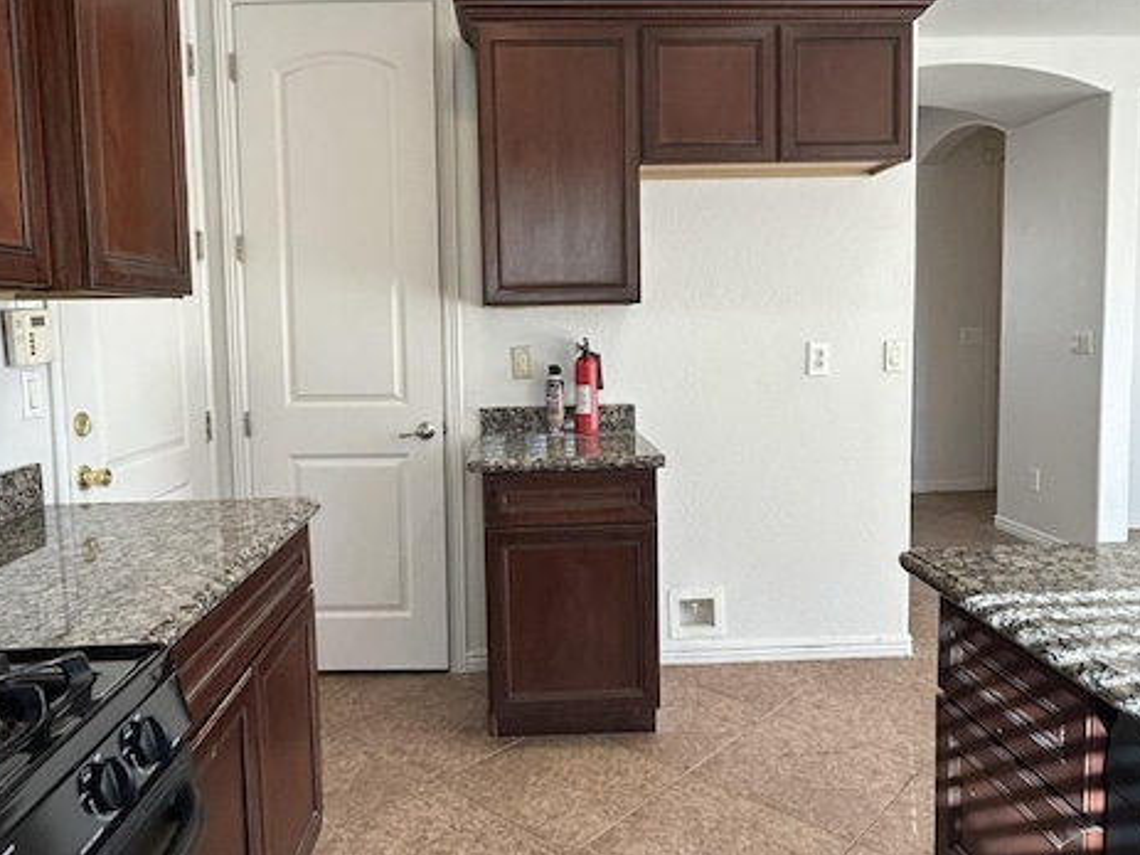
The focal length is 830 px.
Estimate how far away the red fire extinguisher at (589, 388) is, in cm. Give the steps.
Edge pixels: (587, 342), (587, 437)
Actual size ~ 32.8 cm
Apparent size = 437 - 342 = 95 px
Depth = focal length * actual size / apparent size = 830 * 32.8 / 95 = 286.6 cm
